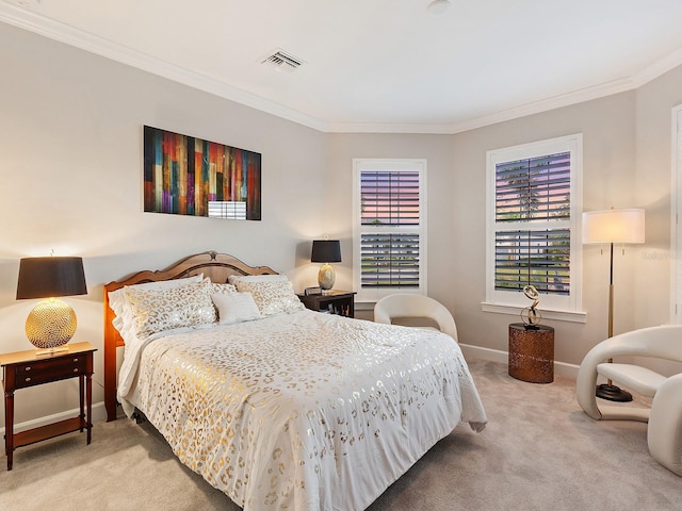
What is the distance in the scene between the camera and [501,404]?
9.96 ft

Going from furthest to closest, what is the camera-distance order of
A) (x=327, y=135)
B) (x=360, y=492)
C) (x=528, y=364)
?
(x=327, y=135) → (x=528, y=364) → (x=360, y=492)

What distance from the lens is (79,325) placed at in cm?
268

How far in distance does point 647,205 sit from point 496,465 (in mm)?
2762

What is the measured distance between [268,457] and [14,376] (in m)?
1.81

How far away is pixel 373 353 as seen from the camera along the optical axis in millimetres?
2068

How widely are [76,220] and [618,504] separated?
3824mm

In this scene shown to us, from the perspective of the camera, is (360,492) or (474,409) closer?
(360,492)

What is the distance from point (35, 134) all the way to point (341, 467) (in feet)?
9.64

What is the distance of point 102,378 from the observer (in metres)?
2.79

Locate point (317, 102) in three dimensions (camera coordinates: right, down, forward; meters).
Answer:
(-0.26, -1.68, 3.93)

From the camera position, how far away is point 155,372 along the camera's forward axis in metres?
2.22

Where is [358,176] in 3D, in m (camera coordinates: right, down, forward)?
(0.22, -1.01, 4.55)

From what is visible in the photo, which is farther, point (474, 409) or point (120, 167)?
point (120, 167)

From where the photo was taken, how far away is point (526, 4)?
2.35 metres

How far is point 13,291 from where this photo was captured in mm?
2426

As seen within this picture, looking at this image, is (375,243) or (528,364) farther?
(375,243)

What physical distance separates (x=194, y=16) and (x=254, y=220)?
1.86m

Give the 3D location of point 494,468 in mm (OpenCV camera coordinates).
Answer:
(912, 1265, 2115)

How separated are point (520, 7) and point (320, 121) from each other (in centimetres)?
253

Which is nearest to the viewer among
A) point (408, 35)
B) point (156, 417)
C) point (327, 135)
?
point (156, 417)

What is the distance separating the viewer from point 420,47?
2844 mm

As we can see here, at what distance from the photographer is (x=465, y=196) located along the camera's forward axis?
4504 millimetres
